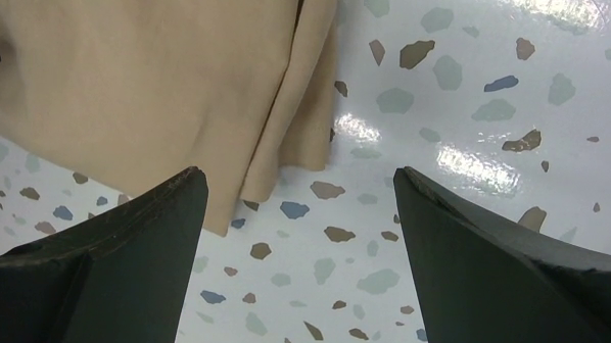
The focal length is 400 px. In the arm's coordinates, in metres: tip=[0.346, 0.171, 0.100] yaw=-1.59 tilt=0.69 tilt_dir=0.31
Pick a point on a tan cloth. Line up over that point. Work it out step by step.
Tan cloth: at (154, 10)
Going straight down, the gripper lands at: (339, 123)
Gap right in the image ≈ -0.098 m
Gap up in the image ≈ 0.063 m
Image right, in the arm's axes = (cos(yaw), sin(yaw)) = (cos(-1.59), sin(-1.59)) = (-0.019, -1.000)
Image up, in the arm's axes = (-sin(yaw), cos(yaw)) = (1.000, -0.019)
Move = gap right × image right + gap up × image up = -0.098 × (-0.019, -1.000) + 0.063 × (1.000, -0.019) = (0.065, 0.097) m
Goal = tip + move = (0.346, 0.171) + (0.065, 0.097) = (0.411, 0.268) m
Length of the move = √(0.065² + 0.097²) = 0.117 m
Lined up before the move (within 0.02 m)? 0.117 ≥ 0.02, so no
